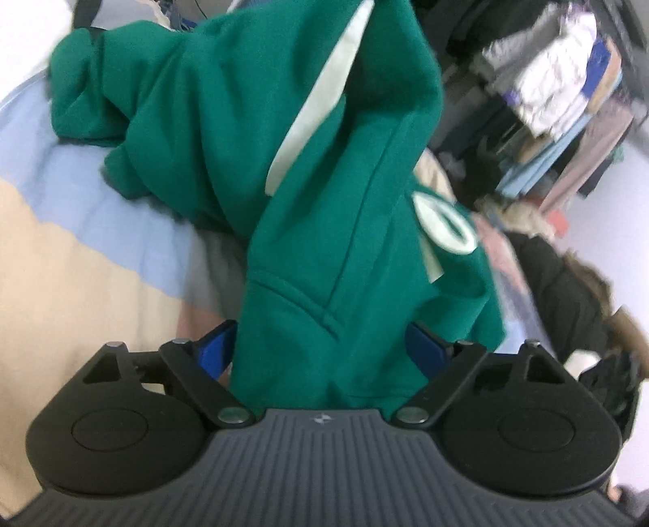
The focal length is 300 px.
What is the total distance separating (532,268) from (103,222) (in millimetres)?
932

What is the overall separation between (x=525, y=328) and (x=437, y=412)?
62.0 cm

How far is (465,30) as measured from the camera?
92.0 centimetres

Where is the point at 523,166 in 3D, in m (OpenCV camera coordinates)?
(1.167, -0.535, 1.474)

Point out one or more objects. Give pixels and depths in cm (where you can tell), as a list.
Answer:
- green hooded sweatshirt (324, 182)
- patchwork bed cover (81, 264): 16.4 cm

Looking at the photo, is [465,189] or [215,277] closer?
[215,277]

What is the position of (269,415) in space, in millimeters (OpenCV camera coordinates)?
(-13, 36, 61)

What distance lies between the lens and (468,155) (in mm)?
2207

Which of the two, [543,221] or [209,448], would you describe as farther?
[543,221]

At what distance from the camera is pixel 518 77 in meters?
0.978

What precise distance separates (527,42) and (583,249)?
1.628 m

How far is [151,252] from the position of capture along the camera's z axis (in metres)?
0.208

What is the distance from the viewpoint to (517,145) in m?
1.480

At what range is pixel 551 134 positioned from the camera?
1126 mm

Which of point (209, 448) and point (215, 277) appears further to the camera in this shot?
point (215, 277)

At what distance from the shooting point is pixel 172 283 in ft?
0.673

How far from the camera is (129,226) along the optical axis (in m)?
0.208

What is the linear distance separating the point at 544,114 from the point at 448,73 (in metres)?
0.863
